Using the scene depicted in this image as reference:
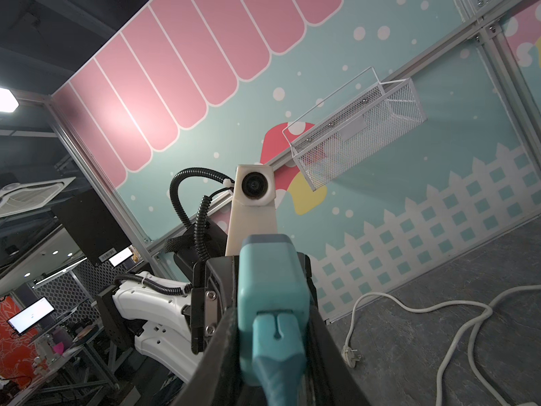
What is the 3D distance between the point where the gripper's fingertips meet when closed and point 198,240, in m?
0.155

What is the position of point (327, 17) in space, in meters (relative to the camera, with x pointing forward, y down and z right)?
(0.536, -0.425, 0.139)

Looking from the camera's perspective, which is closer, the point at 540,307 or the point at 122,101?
the point at 540,307

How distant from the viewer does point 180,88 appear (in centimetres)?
61.7

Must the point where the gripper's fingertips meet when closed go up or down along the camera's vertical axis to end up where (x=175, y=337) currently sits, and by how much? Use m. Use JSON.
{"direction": "down", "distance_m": 0.167}

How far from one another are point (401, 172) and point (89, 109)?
0.897 metres

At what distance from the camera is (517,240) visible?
477mm

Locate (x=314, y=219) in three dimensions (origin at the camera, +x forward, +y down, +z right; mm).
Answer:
(644, 43, 124)

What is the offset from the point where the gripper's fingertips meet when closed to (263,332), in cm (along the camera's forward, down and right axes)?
(-2.1, -0.8, -0.3)

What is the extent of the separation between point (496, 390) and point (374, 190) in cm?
40.0

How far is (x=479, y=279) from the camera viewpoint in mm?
458

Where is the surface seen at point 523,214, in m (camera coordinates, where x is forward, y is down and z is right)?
(0.571, 0.028, 0.647)

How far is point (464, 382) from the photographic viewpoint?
345mm

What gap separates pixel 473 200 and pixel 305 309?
0.716 meters

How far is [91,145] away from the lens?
0.686 meters

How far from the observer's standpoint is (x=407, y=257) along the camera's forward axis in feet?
2.077

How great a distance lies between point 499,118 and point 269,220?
2.221 ft

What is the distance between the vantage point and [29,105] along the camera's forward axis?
61.1 centimetres

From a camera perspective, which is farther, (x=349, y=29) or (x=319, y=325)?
(x=349, y=29)

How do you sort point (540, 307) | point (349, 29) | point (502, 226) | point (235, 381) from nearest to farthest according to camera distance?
1. point (235, 381)
2. point (540, 307)
3. point (349, 29)
4. point (502, 226)

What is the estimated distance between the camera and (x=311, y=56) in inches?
21.99

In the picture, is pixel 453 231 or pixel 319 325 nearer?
pixel 319 325

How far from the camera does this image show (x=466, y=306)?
434 millimetres

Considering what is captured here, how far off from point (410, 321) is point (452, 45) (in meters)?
0.573

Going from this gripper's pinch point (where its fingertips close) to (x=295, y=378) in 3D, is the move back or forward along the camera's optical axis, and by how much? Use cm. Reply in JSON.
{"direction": "back", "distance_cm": 2.5}

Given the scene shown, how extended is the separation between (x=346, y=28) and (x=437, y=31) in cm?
20.8

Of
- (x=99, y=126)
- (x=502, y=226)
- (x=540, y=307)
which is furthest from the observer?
(x=99, y=126)
